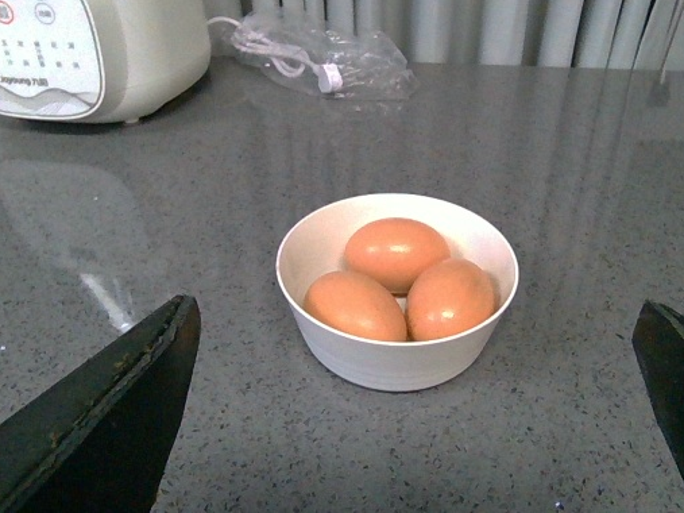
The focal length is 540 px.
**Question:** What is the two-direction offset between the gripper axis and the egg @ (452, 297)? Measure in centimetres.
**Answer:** It's 3.2 centimetres right and 9.4 centimetres down.

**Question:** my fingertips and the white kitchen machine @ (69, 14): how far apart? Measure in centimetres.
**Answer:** About 44.1 centimetres from the white kitchen machine.

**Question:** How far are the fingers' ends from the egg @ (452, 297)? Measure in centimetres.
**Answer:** I'd put it at 15.1 centimetres.

